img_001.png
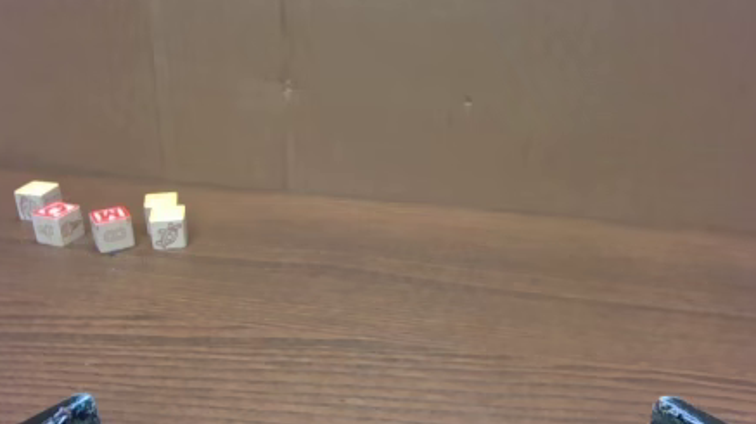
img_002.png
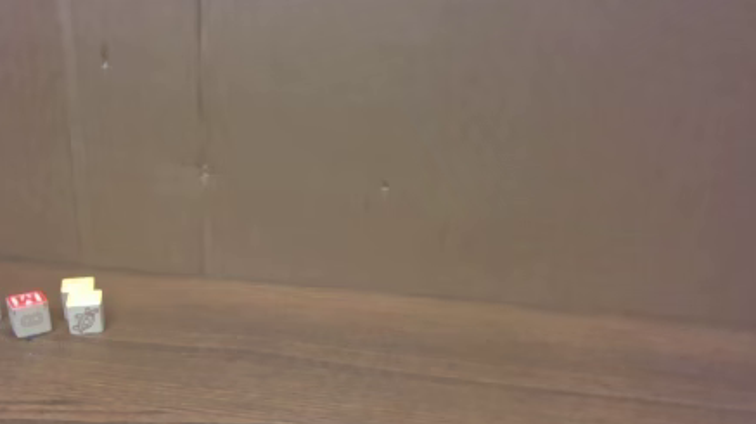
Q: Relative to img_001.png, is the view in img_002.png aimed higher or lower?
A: higher
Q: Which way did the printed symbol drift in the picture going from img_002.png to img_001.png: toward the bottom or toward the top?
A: toward the top
